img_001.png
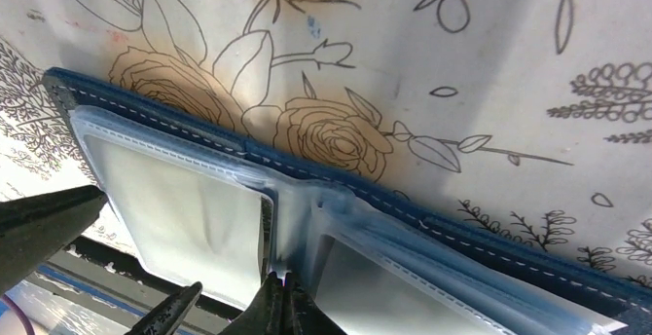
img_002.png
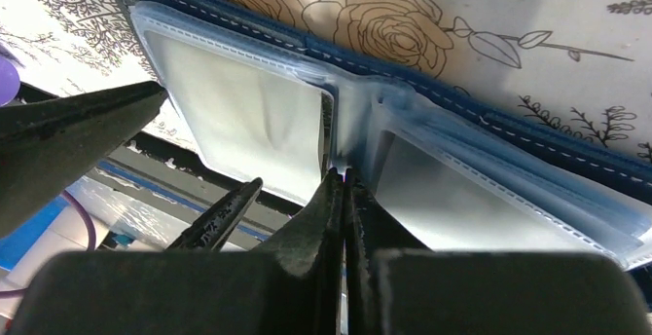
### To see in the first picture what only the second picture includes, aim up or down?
Down

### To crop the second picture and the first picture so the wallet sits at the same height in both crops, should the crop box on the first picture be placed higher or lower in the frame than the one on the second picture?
Lower

